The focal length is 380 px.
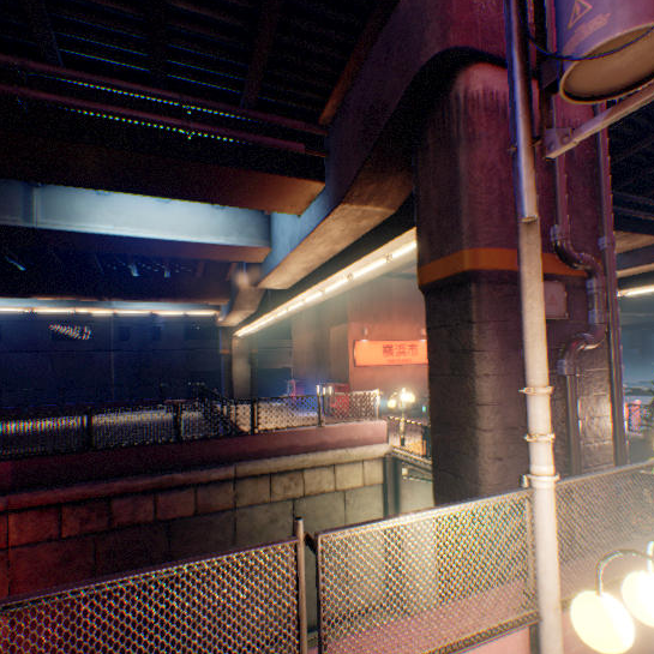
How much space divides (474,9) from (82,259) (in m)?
21.3

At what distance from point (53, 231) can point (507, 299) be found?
42.7 feet

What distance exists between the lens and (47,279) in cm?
2136

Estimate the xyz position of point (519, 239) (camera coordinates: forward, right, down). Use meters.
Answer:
(3.64, 1.81, -0.82)

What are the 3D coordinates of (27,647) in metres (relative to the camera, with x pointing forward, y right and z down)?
(10.20, -8.23, 8.81)

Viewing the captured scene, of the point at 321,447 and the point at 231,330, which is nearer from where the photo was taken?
the point at 321,447

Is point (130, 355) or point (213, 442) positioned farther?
point (130, 355)

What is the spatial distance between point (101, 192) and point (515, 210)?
12.8m

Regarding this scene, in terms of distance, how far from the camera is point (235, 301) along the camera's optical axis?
22.7m

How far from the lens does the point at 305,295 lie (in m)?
16.2

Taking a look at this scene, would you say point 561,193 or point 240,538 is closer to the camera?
point 561,193

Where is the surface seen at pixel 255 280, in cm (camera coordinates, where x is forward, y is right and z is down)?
(1745, -321, -205)

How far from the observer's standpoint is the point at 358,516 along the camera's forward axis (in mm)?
14131

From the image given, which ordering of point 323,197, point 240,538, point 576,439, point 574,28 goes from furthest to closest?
point 240,538, point 323,197, point 576,439, point 574,28

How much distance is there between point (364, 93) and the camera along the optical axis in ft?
25.0

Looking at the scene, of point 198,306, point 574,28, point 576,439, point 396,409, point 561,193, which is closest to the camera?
point 574,28

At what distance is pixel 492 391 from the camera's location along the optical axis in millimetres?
5558

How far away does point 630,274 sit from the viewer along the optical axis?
16841 millimetres

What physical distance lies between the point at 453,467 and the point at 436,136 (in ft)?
17.6

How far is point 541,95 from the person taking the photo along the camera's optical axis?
353 centimetres

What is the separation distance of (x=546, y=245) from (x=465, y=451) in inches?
138

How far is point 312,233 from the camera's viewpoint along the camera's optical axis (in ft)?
34.4

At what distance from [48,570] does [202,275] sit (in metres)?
16.4
